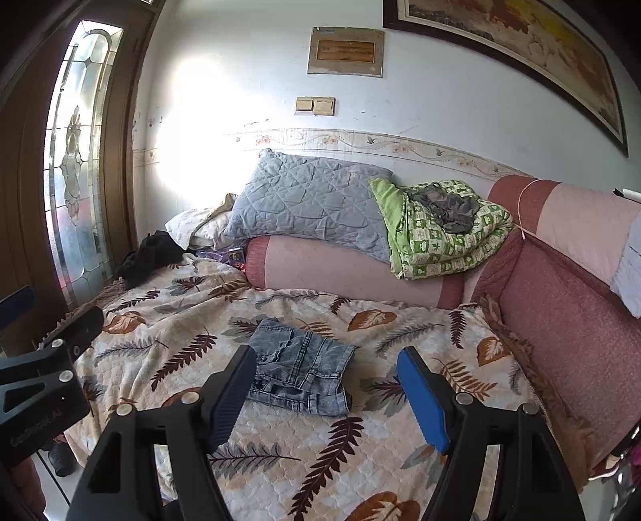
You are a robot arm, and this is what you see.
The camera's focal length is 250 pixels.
### What's the camera's distance to the washed grey denim pants near (301, 373)?
[A] 84.7 centimeters
[B] 22.8 centimeters
[C] 11.8 centimeters
[D] 43.9 centimeters
D

### Looking at this photo, what's the depth of the grey quilted pillow near (309, 200)?
[A] 170.5 centimeters
[B] 78.8 centimeters
B

### Tell me the distance from the viewpoint to the long pink bolster near (353, 277).
[A] 81.2 centimeters
[B] 45.7 centimeters
A

### Say which is nearer to the lens: pixel (220, 411) or pixel (136, 279).
[A] pixel (136, 279)
[B] pixel (220, 411)
B

### Check which of pixel (311, 249) and pixel (418, 326) is farther from the camera.
[A] pixel (311, 249)
[B] pixel (418, 326)
A

### Determine whether pixel (187, 233) is positioned at a distance of less than 130 centimeters from the camera.
[A] No
[B] Yes
B

### Pixel (517, 215) and pixel (272, 85): which is further from the camera?
[A] pixel (517, 215)
[B] pixel (272, 85)
B

